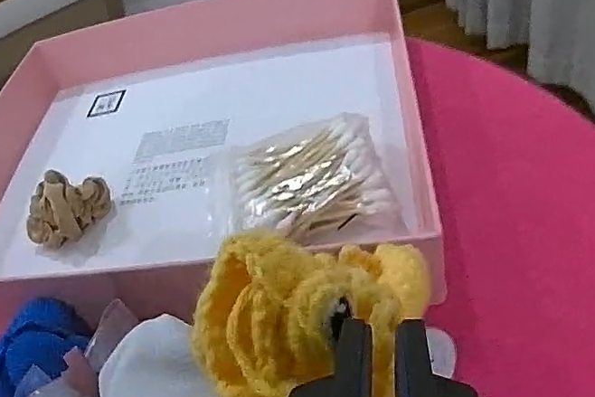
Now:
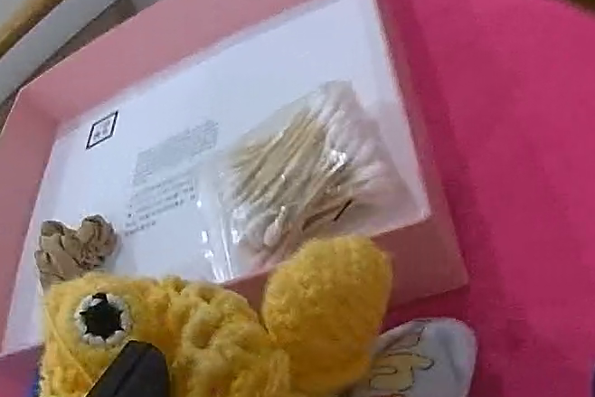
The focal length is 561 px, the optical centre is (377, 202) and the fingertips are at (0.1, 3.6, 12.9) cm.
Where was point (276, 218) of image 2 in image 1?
[288, 215]
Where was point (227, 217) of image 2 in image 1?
[239, 206]
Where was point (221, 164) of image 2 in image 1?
[241, 159]
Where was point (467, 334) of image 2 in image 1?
[450, 344]
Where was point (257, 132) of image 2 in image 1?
[275, 140]
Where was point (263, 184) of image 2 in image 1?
[280, 184]
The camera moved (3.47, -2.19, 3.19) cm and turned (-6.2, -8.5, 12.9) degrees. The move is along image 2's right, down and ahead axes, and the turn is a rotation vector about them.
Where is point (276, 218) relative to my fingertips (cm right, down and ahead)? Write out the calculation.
In image 1: (288, 215)
Lens distortion: small
Without the rotation = (288, 215) rotated by (6.2, 8.5, -12.9) degrees = (370, 165)
Shift in x = 370 − 276 = 94 px
Pixels from centre = 370 − 377 = -7 px
Depth = (focal length × move right − pixels from centre × move ahead) ÷ shift = (561 × 3.47 − (-7) × 3.19) ÷ 94 = (1946.67 − (-22.33)) ÷ 94 = 1969 ÷ 94 = 20.9 cm
Right of the camera = (x − centre x) × depth ÷ focal length = (276 − 377) × 20.9 ÷ 561 = -3.8 cm
Down from the camera = (y − centre y) × depth ÷ focal length = (218 − 202) × 20.9 ÷ 561 = 0.6 cm
Offset = (right, down, depth) − fingertips = (-3.8, 0.6, 20.9) − (0.1, 3.6, 12.9) = (-3.9, -3.0, 8.0) cm
Between the fingers? no
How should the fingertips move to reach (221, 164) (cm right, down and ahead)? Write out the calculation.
In image 1: (241, 159)
Lens distortion: small
Without the rotation = (241, 159) rotated by (6.2, 8.5, -12.9) degrees = (312, 121)
Shift in x = 312 − 221 = 91 px
Pixels from centre = 312 − 377 = -65 px
Depth = (focal length × move right − pixels from centre × move ahead) ÷ shift = (561 × 3.47 − (-65) × 3.19) ÷ 91 = (1946.67 − (-207.35)) ÷ 91 = 2154.02 ÷ 91 = 23.7 cm
Right of the camera ≈ -6.8 cm
Down from the camera ≈ -1.7 cm
Offset = (right, down, depth) − fingertips = (-6.8, -1.7, 23.7) − (0.1, 3.6, 12.9) = (-6.9, -5.3, 10.8) cm
Between the fingers? no
